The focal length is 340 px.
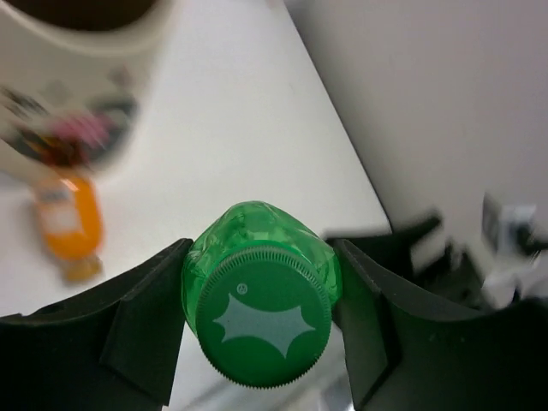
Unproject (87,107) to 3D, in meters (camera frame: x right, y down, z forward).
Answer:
(-0.174, -0.095, 0.307)

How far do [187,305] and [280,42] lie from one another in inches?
30.94

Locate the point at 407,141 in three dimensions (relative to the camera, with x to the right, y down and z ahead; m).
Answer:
(0.290, -0.152, 0.738)

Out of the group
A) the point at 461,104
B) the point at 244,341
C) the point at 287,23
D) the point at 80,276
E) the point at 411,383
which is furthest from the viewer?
the point at 287,23

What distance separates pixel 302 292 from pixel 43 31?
0.854ft

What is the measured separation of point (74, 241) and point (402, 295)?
1.280 ft

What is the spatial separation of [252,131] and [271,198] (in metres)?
0.137

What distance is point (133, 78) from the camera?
0.991 feet

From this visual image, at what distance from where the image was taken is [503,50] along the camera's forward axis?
56.3 centimetres

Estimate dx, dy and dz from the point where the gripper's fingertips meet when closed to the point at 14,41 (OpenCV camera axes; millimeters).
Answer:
(-177, -134, 81)

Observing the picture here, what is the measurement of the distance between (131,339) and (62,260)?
0.395m

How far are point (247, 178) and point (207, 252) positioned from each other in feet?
1.591

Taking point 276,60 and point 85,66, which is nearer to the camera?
point 85,66

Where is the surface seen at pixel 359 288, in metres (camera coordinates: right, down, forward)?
(0.025, 0.024, 0.102)

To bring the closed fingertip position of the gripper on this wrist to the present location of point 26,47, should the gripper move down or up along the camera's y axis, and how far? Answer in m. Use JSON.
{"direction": "up", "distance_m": 0.132}

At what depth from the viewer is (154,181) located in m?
0.506

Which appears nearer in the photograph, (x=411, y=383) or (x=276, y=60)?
(x=411, y=383)

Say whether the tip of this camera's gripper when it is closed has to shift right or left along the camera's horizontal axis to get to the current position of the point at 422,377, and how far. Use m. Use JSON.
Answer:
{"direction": "right", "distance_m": 0.033}

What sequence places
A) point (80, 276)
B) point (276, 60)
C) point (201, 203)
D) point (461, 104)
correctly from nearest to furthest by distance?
point (80, 276) → point (201, 203) → point (461, 104) → point (276, 60)

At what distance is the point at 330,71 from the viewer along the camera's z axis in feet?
2.809

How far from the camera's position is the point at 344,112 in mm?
852

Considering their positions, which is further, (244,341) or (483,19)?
(483,19)

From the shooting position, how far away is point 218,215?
543 millimetres

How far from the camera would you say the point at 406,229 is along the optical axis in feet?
1.137

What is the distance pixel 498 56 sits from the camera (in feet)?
1.871

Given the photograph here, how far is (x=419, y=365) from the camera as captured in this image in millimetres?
61

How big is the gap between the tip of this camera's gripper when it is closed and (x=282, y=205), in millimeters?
470
